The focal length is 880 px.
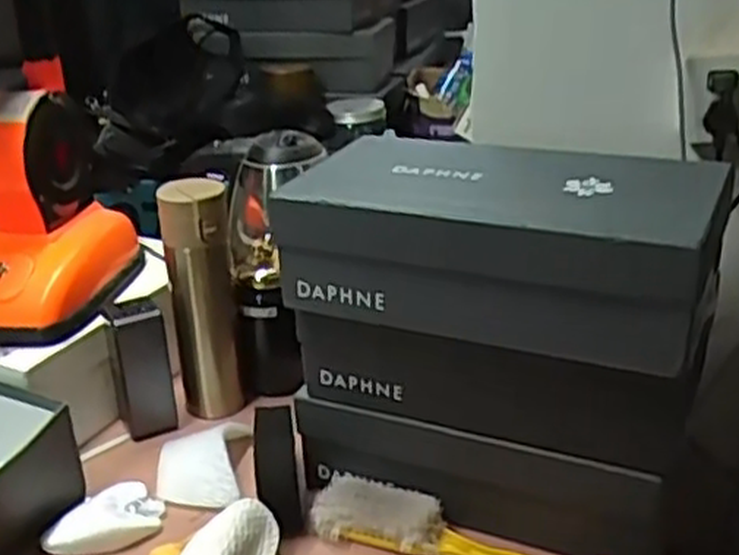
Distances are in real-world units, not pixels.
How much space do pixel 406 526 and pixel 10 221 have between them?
1.588 ft

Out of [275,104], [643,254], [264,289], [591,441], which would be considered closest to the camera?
[643,254]

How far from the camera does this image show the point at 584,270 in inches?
21.83

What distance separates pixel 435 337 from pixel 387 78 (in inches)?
31.28

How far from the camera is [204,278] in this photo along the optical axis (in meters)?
0.824

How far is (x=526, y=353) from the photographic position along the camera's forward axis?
605 mm

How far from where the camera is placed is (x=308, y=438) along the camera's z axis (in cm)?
75.4

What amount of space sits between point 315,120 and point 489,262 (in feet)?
2.239

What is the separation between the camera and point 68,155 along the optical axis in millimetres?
857

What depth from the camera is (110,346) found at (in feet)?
2.723

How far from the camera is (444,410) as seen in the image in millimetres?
679

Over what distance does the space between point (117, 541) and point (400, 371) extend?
10.80 inches

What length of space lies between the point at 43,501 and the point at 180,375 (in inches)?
8.11

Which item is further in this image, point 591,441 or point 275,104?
point 275,104

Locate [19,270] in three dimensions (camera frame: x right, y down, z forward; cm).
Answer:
(-32.9, -0.7, 80.9)

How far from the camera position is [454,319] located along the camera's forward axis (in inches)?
24.07

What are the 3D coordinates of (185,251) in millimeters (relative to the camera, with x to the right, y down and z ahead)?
(-171, -25, 808)

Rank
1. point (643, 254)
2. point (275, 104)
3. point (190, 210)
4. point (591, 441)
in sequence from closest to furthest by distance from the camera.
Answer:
point (643, 254), point (591, 441), point (190, 210), point (275, 104)

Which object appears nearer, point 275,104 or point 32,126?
point 32,126

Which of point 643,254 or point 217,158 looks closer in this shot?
point 643,254

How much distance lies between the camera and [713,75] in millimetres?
854

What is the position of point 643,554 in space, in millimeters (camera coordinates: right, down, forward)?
(200, 203, 657)

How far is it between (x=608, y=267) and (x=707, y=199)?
8.8 centimetres
